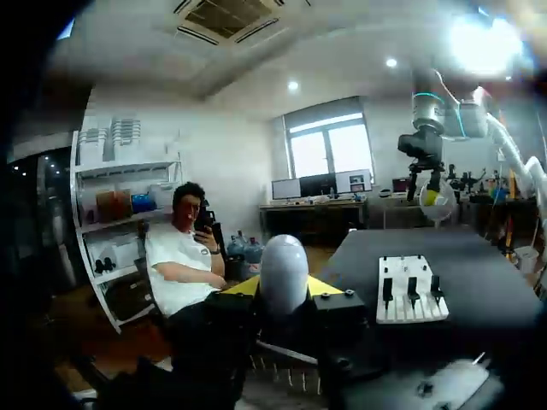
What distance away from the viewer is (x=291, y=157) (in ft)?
11.45

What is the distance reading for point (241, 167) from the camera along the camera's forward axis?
9.288 ft

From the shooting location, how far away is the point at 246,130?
294.6 cm

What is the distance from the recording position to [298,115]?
10.525ft

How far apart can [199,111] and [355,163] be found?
265.6 cm

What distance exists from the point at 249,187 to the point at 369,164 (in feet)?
6.85

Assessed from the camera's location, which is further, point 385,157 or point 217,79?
point 385,157

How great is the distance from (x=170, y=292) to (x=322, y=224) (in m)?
2.85

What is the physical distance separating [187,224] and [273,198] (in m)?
2.39

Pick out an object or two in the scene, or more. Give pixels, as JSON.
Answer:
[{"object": "case", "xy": [284, 266]}]

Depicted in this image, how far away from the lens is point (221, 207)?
2.49 m

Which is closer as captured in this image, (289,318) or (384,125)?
(289,318)

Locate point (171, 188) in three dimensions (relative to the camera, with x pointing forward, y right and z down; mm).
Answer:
(1405, -997, -187)

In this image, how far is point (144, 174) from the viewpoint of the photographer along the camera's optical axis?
1.51 meters

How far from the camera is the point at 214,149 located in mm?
2387

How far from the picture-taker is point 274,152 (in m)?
3.58

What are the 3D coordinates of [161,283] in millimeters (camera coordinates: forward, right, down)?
(685, -586, 364)

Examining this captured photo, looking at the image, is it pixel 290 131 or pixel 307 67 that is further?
pixel 290 131
